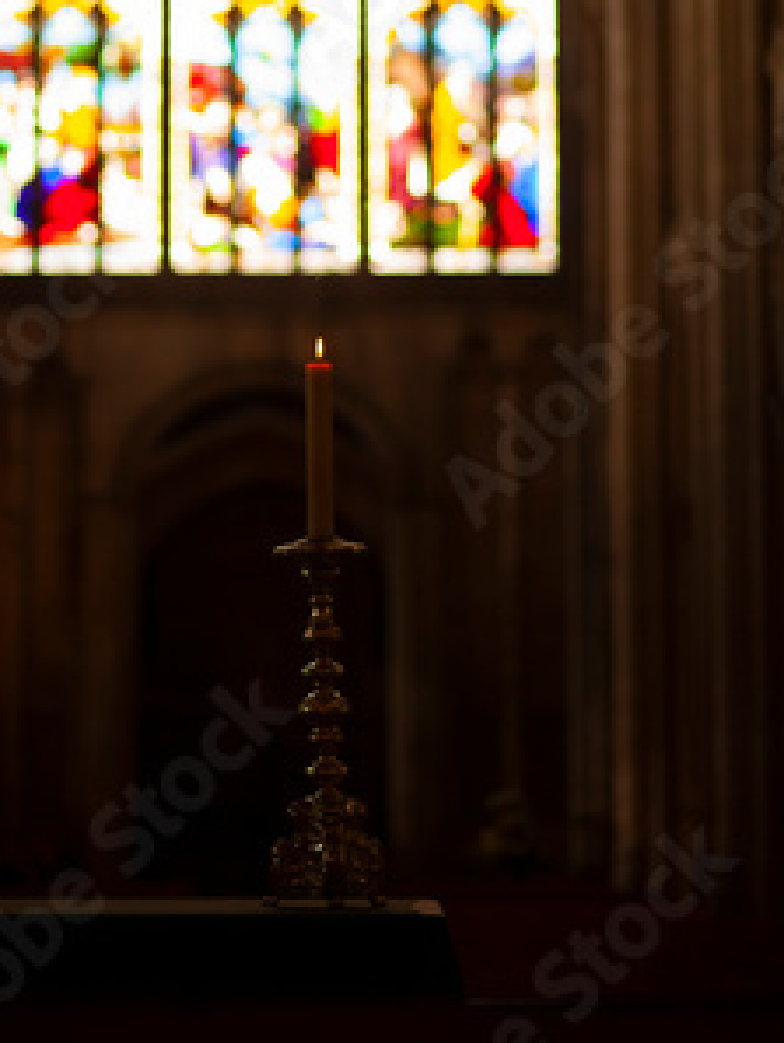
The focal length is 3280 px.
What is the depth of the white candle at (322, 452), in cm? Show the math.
Edge pixels: (318, 338), (320, 541)
True size ≈ 39.2 cm
Size in the image = sqrt((320 - 318)^2 + (541 - 338)^2) = 203 px
Distance from the camera = focal length * true size / size in the image = 3280 * 39.2 / 203 = 633.4 cm
